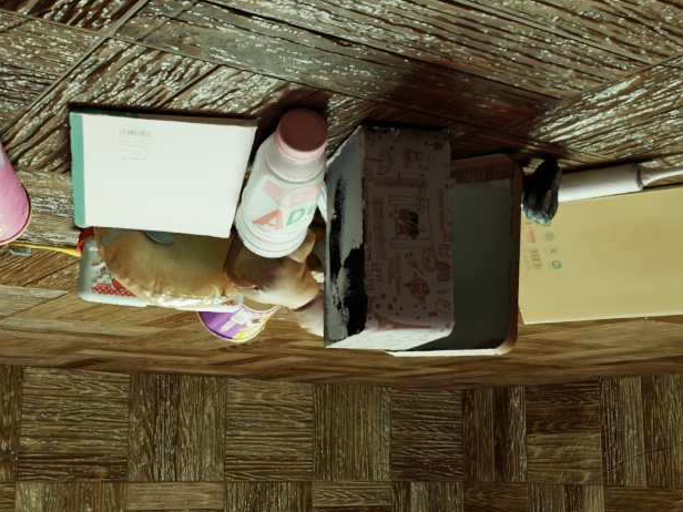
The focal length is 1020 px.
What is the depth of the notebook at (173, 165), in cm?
89.7
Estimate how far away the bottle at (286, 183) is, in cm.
87.3
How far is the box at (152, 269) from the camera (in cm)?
121.9
